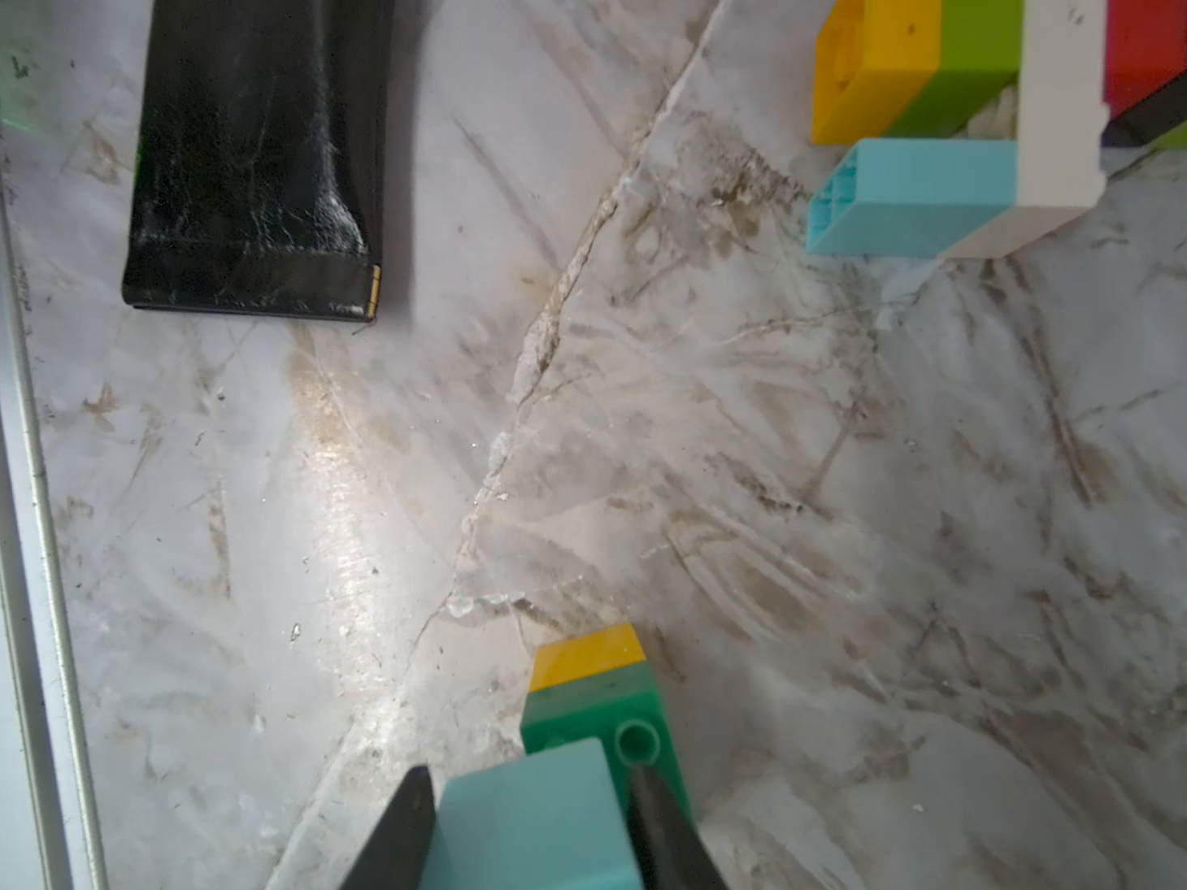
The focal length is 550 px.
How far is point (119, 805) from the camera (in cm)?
18.5
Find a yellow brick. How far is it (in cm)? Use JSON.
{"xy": [602, 652], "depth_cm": 15.4}
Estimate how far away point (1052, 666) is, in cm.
16.4
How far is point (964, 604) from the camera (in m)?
0.166
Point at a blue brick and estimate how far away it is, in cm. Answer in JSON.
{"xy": [911, 194], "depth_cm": 13.8}
